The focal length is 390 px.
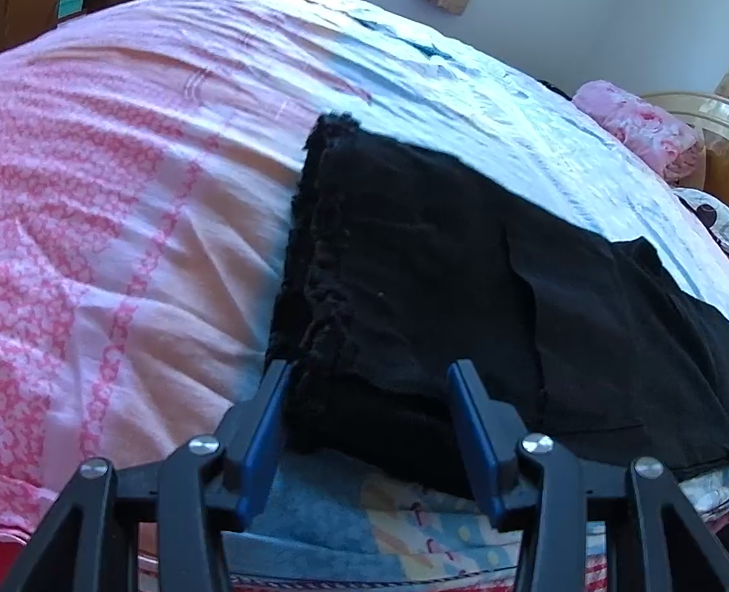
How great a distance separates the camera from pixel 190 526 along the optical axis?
0.184ft

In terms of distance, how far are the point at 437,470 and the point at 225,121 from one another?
0.214 meters

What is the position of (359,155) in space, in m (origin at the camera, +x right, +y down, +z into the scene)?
(-0.002, -0.063, 0.169)

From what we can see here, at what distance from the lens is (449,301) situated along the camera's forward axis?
15.7 cm

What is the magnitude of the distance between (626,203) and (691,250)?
9.47 inches

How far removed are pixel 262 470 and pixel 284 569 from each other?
0.052 meters

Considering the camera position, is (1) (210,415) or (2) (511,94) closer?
(1) (210,415)

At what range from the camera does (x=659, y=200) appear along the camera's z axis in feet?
2.420

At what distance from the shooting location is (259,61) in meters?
0.279

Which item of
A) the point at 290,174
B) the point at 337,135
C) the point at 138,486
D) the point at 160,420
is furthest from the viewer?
the point at 290,174

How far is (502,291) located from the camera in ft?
0.561

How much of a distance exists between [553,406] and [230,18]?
0.438 metres

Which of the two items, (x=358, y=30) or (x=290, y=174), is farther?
(x=358, y=30)

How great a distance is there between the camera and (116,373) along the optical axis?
11.3 centimetres

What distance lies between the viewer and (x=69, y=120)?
0.506 ft

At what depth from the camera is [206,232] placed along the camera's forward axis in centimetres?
15.9

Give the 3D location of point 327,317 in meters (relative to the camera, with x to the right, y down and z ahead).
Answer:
(-0.012, 0.007, 0.127)

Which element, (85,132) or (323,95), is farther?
(323,95)

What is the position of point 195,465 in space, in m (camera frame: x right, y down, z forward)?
(-0.036, 0.036, 0.072)

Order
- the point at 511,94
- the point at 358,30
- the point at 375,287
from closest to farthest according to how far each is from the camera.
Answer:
the point at 375,287 → the point at 358,30 → the point at 511,94

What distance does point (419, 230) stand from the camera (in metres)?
0.164

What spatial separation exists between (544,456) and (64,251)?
17.5 centimetres

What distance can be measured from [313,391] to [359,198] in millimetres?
85
